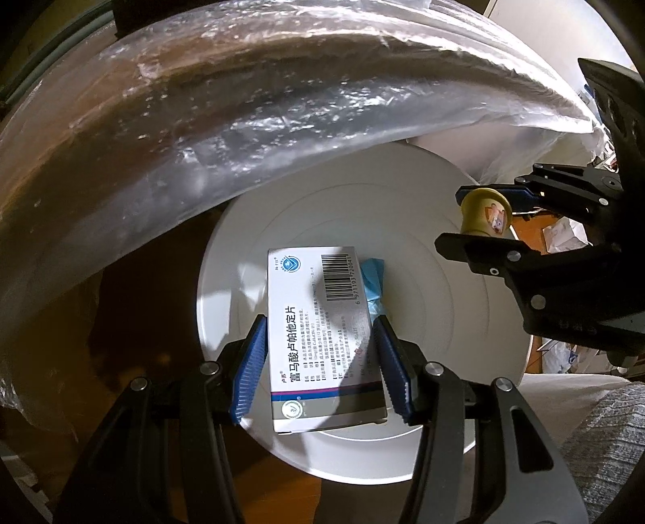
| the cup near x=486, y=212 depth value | 115 mm |
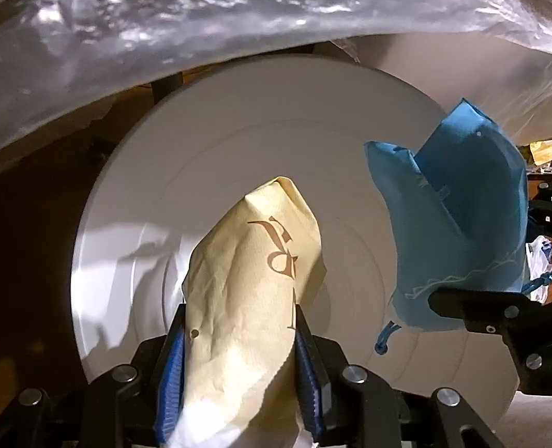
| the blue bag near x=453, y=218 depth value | 131 mm |
